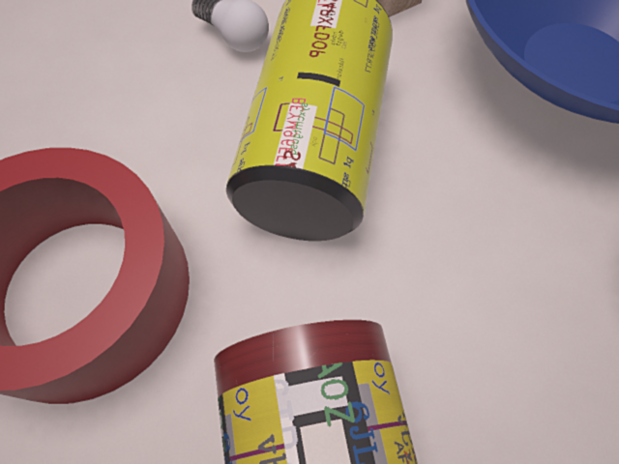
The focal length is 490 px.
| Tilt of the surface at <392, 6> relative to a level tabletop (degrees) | 90° |
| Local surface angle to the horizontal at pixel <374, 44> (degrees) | 47° |
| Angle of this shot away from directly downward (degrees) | 25° |
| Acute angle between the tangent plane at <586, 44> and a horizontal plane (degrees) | 0° |
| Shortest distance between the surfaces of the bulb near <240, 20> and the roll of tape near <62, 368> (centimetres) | 11.5 cm |
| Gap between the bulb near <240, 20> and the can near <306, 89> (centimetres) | 1.7 cm |
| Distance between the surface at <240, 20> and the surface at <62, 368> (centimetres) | 21.3 cm |
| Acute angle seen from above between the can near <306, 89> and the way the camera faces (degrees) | 11° |
